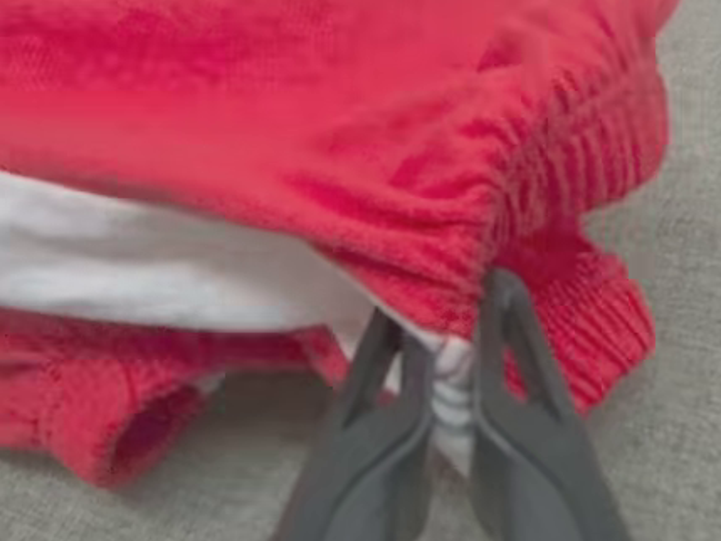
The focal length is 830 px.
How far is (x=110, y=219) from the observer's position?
136mm

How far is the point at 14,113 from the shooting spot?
16.3 centimetres

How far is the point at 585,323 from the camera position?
5.27 inches

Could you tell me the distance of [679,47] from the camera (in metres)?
0.204

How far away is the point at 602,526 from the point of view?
0.065m

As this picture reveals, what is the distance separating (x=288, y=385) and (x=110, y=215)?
0.048 metres

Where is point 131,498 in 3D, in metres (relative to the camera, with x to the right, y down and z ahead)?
(-0.041, 0.041, 0.155)

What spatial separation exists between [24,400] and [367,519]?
0.368ft

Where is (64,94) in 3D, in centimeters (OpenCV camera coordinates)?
(-5.8, -3.5, 16.7)

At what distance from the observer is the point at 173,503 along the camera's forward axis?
0.499ft

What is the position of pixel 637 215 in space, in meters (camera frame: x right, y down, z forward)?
(0.057, -0.011, 0.167)

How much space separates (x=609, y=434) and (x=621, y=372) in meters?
0.011

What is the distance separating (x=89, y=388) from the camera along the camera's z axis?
154mm

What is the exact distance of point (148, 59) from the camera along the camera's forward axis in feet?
0.539

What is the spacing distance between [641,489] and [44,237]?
0.343 feet

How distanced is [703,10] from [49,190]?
6.75 inches

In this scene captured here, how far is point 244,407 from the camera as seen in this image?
161 millimetres
